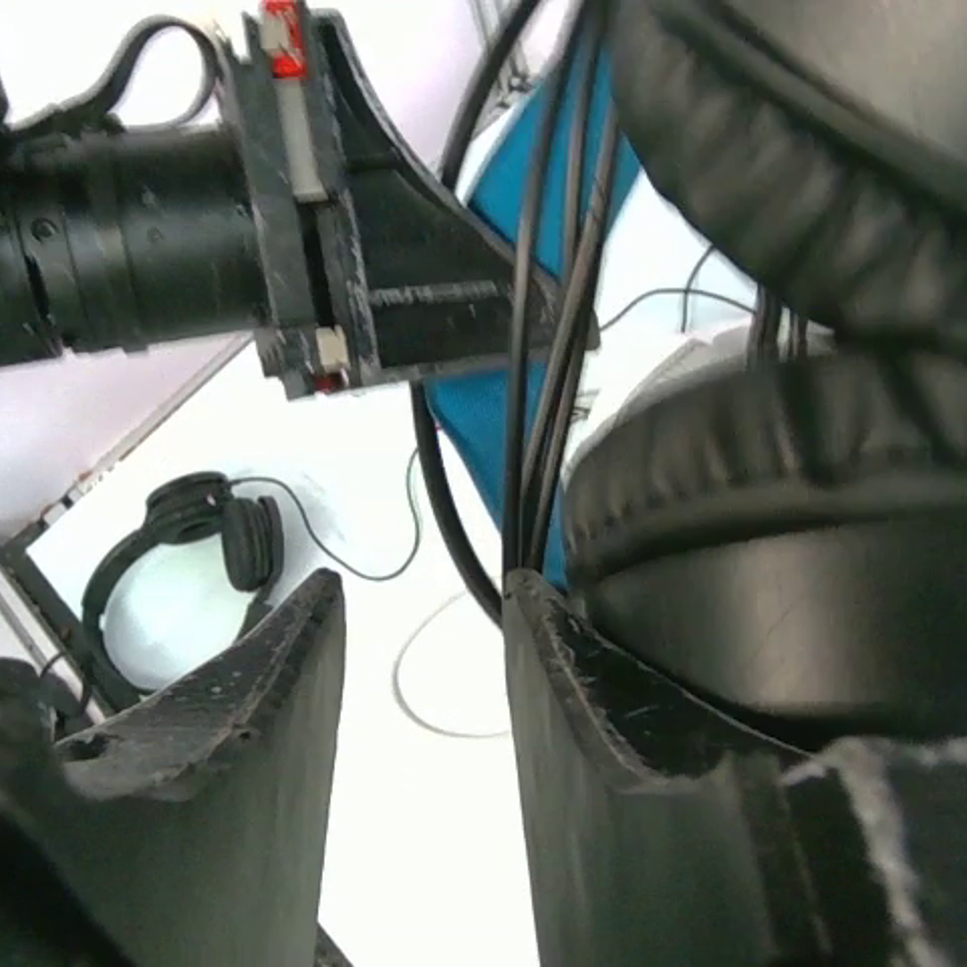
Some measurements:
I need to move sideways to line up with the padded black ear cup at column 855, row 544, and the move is five centimetres right.
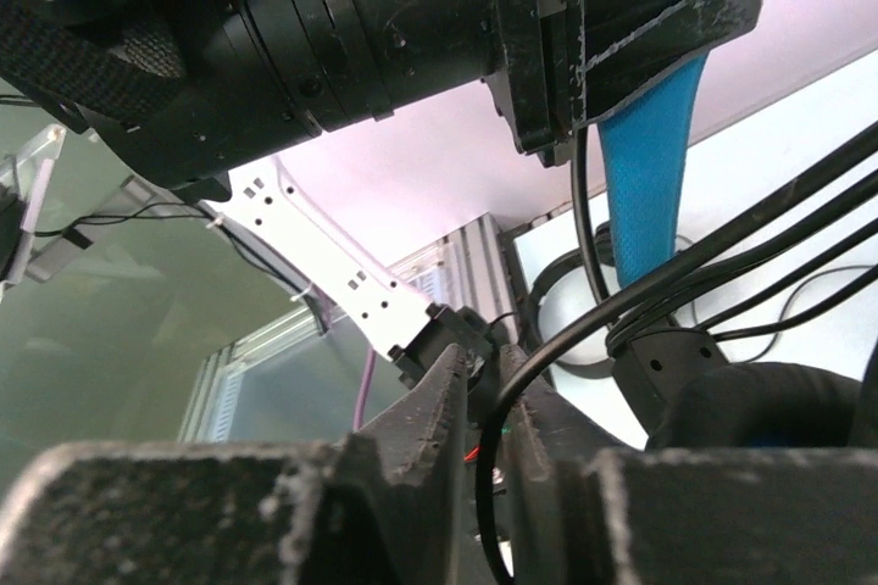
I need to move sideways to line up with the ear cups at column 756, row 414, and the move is eight centimetres right.
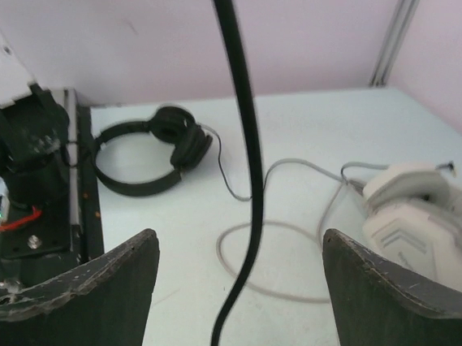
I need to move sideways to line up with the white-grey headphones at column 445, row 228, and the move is twenty-one centimetres right.
